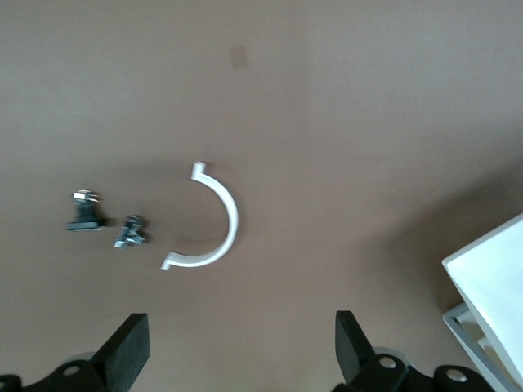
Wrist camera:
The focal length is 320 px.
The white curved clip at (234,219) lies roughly 0.359m from the fingertips.
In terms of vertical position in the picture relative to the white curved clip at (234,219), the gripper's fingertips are further down.
